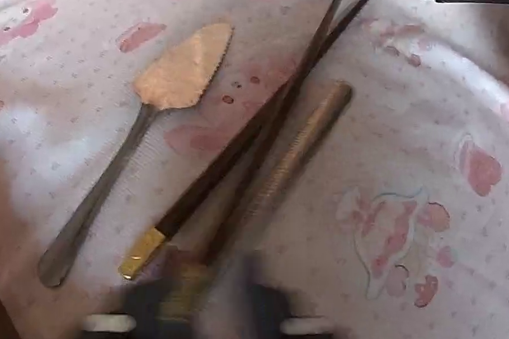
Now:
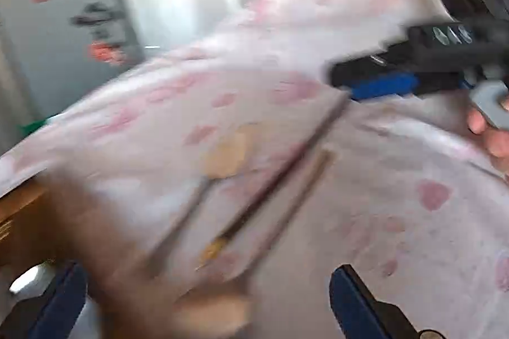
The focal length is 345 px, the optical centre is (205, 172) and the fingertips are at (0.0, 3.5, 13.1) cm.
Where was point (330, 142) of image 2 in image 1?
[343, 64]
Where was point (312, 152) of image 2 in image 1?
[315, 77]
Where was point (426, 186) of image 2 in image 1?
[474, 156]
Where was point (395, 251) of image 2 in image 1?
[435, 262]
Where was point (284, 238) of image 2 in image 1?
[274, 227]
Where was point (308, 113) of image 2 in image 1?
[302, 13]
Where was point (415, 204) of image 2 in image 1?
[462, 184]
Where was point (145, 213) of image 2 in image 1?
[51, 168]
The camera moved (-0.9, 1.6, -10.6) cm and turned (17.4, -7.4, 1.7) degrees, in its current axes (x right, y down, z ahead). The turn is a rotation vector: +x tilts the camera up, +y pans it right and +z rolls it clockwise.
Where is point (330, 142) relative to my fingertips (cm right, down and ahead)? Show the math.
In image 1: (343, 64)
Lens distortion: large, but it has little effect on this depth
With the camera's turn undone = (343, 64) rotated by (-17.4, 7.4, -1.7) degrees = (388, 164)
Disparity in x = 388 - 330 = 58 px
Pixels from centre = 388 - 205 = 183 px
Depth = (focal length * move right - pixels from centre * move ahead) / disparity = (345 * (-0.9) - 183 * (-10.6)) / 58 = (-310.5 - (-1939.8)) / 58 = 1629.3 / 58 = 28.1 cm
Right of the camera ≈ 10.8 cm
Down from the camera ≈ -2.6 cm
From the fingertips = (right, down, depth) - fingertips = (10.8, -2.6, 28.1) - (0.0, 3.5, 13.1) = (10.8, -6.1, 15.0) cm
Is that point where the fingertips would close? no
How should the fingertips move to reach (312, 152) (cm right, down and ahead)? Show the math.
In image 1: (315, 77)
Lens distortion: small
With the camera's turn undone = (315, 77) rotated by (-17.4, 7.4, -1.7) degrees = (360, 178)
Disparity in x = 360 - 312 = 48 px
Pixels from centre = 360 - 205 = 155 px
Depth = (focal length * move right - pixels from centre * move ahead) / disparity = (345 * (-0.9) - 155 * (-10.6)) / 48 = (-310.5 - (-1643)) / 48 = 1332.5 / 48 = 27.8 cm
Right of the camera ≈ 8.9 cm
Down from the camera ≈ -1.7 cm
From the fingertips = (right, down, depth) - fingertips = (8.9, -1.7, 27.8) - (0.0, 3.5, 13.1) = (8.9, -5.2, 14.7) cm
Is that point where the fingertips would close? no
